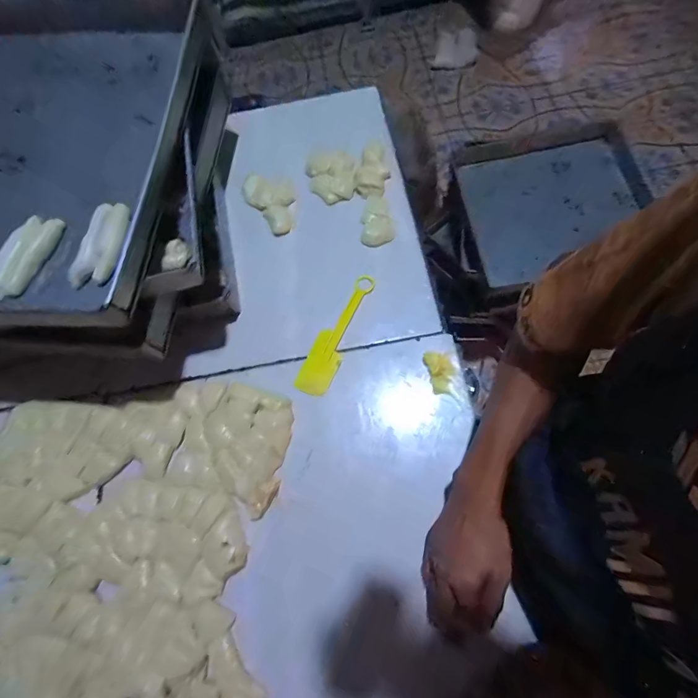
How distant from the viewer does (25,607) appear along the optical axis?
447 mm

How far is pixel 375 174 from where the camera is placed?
2.057 ft

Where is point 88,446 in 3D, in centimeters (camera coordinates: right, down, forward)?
(-34.6, 12.9, 51.2)

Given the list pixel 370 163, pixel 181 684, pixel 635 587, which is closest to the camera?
pixel 635 587

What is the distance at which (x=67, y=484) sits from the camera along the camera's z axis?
1.619ft

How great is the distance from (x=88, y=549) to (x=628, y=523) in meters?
0.557

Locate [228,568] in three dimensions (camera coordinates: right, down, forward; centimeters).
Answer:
(-14.0, 25.6, 44.9)

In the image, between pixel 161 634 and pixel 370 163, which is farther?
pixel 370 163

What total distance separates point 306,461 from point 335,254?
33.8 centimetres

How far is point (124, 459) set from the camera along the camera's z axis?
1.654 feet

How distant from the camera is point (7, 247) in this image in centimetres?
42.9

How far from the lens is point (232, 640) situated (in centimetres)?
42.6

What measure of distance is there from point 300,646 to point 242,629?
2.66 inches

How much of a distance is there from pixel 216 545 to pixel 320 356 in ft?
0.855

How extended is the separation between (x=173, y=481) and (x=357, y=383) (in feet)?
0.867

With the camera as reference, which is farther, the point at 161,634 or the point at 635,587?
the point at 161,634

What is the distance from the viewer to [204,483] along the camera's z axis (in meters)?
0.480

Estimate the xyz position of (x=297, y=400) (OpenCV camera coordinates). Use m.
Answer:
(-0.069, 0.069, 0.514)

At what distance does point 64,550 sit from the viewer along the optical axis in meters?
0.468

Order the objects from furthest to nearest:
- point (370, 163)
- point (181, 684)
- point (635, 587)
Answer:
1. point (370, 163)
2. point (181, 684)
3. point (635, 587)

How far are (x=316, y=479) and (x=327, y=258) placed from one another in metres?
0.351

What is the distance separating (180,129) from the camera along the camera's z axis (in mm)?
461

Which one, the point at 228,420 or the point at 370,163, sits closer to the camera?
the point at 228,420
